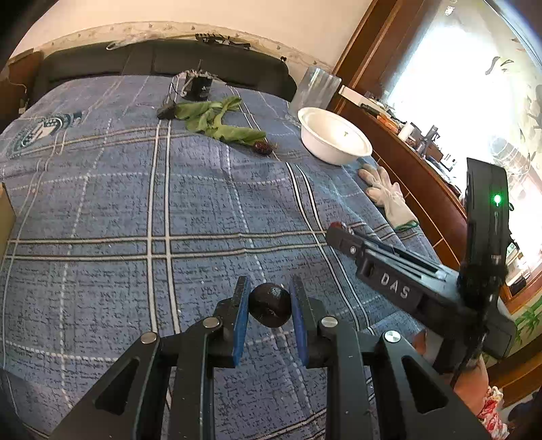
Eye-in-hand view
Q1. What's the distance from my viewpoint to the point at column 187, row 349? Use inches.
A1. 2.4 inches

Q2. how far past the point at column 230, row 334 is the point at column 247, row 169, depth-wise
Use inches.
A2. 5.9 inches

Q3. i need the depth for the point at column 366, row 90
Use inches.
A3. 34.4 inches

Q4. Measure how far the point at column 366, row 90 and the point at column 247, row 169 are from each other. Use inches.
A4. 43.1 inches

